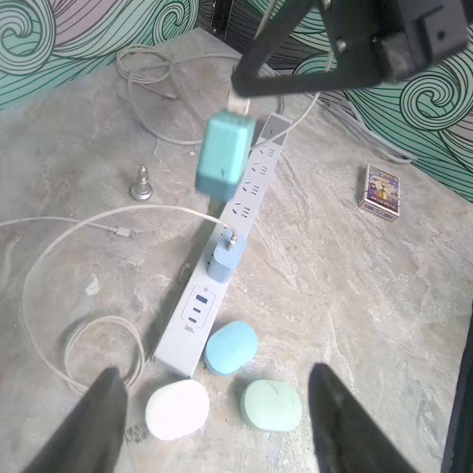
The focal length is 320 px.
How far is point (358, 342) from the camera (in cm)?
39.0
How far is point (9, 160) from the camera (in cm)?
43.7
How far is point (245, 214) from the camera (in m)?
0.426
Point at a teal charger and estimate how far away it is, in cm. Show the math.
Pixel: (225, 142)
Edges: (201, 150), (246, 161)
Apparent size = √((246 − 201)² + (161 − 150)²) = 46 px
Real size ≈ 2.7 cm
Depth = focal length × real size ÷ apparent size = 320 × 2.7 ÷ 46 = 18.8 cm
